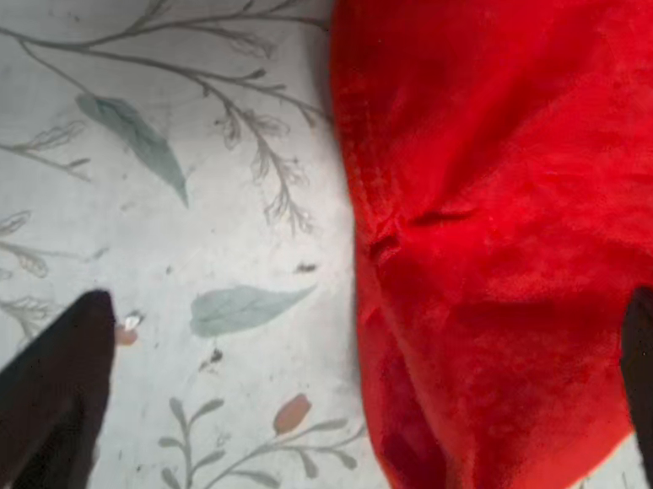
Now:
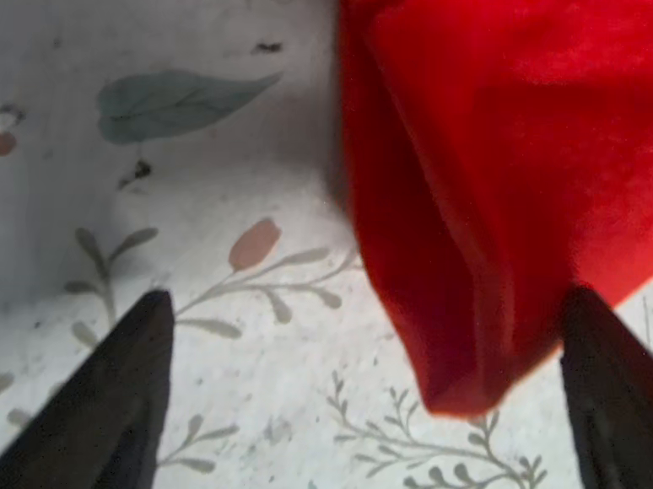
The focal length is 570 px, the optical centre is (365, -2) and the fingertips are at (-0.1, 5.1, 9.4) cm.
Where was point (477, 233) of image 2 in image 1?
[447, 426]
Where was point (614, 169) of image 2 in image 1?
[559, 376]
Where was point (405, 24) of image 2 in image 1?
[399, 260]
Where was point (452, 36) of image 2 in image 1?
[434, 266]
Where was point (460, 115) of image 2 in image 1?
[440, 327]
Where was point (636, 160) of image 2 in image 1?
[577, 368]
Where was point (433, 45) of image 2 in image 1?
[421, 274]
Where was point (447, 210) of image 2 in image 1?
[427, 405]
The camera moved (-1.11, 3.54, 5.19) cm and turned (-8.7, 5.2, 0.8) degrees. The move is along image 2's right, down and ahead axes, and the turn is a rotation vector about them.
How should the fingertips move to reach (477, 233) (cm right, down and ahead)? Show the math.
Match in image 1: (447, 426)
Lens distortion: small
Without the rotation = (447, 426) rotated by (8.7, -5.2, -0.8) degrees = (394, 300)
Parallax in x = 394 − 477 = -83 px
Pixels from centre = 394 − 365 = 29 px
Depth = (focal length × move right − pixels from centre × move ahead) ÷ parallax = (570 × (-1.11) − 29 × 5.19) ÷ (-83) = (-632.7 − 150.51) ÷ (-83) = -783.21 ÷ (-83) = 9.4 cm
Right of the camera ≈ 1.9 cm
Down from the camera ≈ 3.7 cm
From the fingertips = (right, down, depth) − fingertips = (1.9, 3.7, 9.4) − (-0.1, 5.1, 9.4) = (2.0, -1.4, 0.0) cm
If I closed now, would that point be between the fingertips? maybe
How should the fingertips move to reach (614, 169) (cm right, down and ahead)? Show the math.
Match in image 1: (559, 376)
Lens distortion: small
Without the rotation = (559, 376) rotated by (8.7, -5.2, -0.8) degrees = (494, 252)
Parallax in x = 494 − 614 = -120 px
Pixels from centre = 494 − 365 = 129 px
Depth = (focal length × move right − pixels from centre × move ahead) ÷ parallax = (570 × (-1.11) − 129 × 5.19) ÷ (-120) = (-632.7 − 669.51) ÷ (-120) = -1302.21 ÷ (-120) = 10.9 cm
Right of the camera ≈ 4.7 cm
Down from the camera ≈ 3.0 cm
From the fingertips = (right, down, depth) − fingertips = (4.7, 3.0, 10.9) − (-0.1, 5.1, 9.4) = (4.8, -2.1, 1.5) cm
If I closed now, would that point be between the fingertips? no
